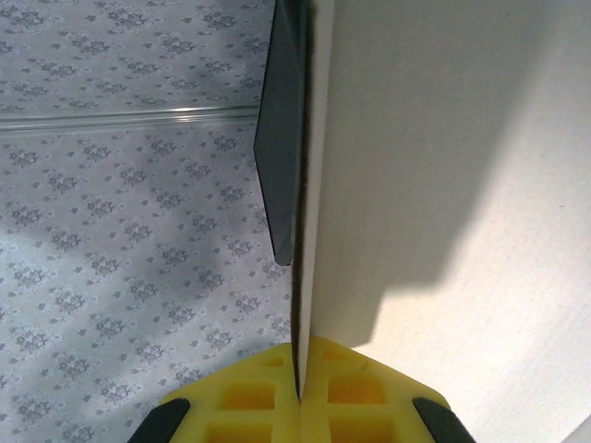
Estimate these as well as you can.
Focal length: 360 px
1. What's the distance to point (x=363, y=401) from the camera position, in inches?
Approx. 2.9 in.
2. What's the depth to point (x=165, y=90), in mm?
Approx. 700 mm.
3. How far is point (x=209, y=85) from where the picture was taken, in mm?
Approx. 706 mm.
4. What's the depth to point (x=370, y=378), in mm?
Approx. 72 mm.
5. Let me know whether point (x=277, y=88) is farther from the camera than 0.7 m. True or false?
False.
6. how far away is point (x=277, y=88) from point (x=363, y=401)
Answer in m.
Approx. 0.352 m.
